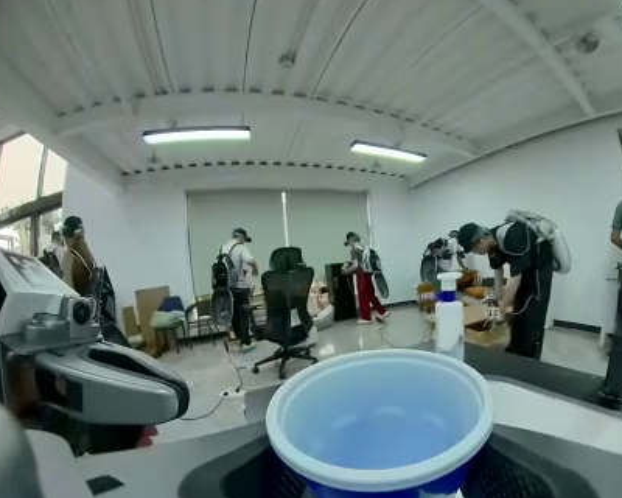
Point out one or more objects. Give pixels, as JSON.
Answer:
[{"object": "cup", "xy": [378, 445]}]

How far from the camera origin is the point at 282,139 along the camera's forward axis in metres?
3.659

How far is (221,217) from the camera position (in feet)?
14.814

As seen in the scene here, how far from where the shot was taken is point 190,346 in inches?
142.30

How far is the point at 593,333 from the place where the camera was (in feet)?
4.599

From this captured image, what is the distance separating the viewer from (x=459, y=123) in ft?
9.346

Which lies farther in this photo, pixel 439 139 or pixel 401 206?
pixel 401 206

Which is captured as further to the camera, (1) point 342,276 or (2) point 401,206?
(2) point 401,206

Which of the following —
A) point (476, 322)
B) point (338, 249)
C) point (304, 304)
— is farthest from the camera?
point (338, 249)

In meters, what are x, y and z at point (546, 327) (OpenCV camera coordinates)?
(3.042, 0.891, 1.960)

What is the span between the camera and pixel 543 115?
211.3 centimetres

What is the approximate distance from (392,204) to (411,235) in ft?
2.722

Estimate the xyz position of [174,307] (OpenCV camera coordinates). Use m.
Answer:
(-2.284, 0.850, 3.792)

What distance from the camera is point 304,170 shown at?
15.581 feet

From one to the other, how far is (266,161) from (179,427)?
4056mm

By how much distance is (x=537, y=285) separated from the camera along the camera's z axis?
4.134 feet

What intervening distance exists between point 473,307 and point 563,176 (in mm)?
2340

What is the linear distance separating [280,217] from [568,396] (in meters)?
4.755
